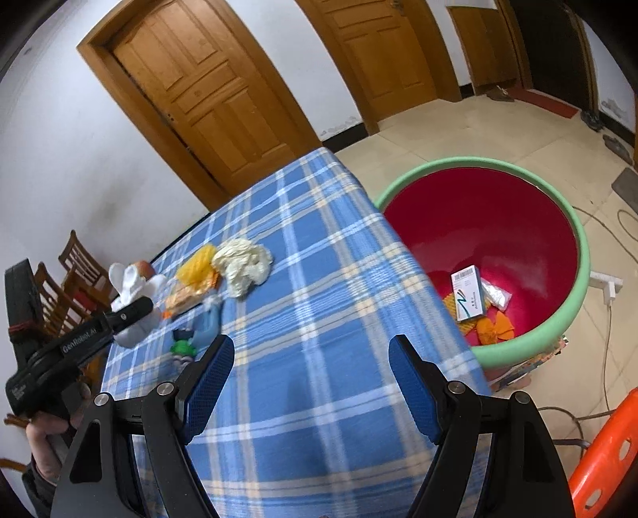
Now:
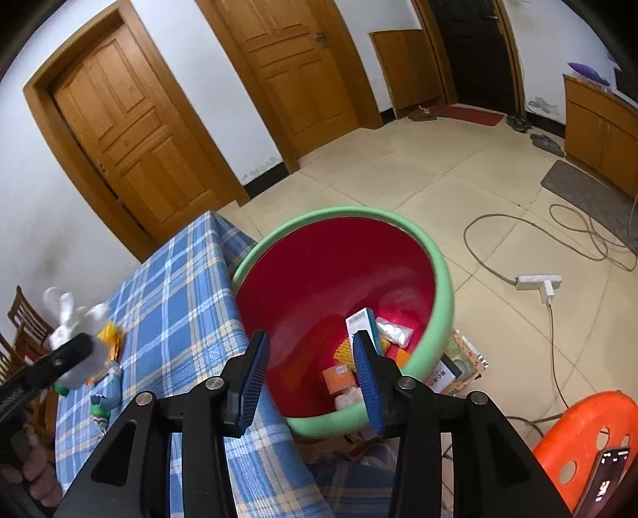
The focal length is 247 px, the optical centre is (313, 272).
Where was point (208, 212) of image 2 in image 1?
[320, 149]
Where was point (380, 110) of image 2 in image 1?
[459, 83]
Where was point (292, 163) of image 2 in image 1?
[372, 125]
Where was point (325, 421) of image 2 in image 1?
[509, 347]
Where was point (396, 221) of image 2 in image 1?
[533, 180]
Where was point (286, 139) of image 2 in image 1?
[366, 101]
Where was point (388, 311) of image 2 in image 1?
[488, 273]
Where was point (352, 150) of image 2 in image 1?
[432, 119]
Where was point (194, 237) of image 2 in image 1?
[313, 168]
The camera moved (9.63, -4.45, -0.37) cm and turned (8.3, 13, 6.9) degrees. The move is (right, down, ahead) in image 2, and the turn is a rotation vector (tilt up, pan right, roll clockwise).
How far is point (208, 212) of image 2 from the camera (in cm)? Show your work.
Match in image 1: (320, 149)
Lens distortion: too large to triangulate
Depth ~ 41.9 cm
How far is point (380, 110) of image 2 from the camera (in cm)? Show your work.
Match in image 1: (459, 83)
Lens distortion: too large to triangulate
Depth ~ 178.3 cm
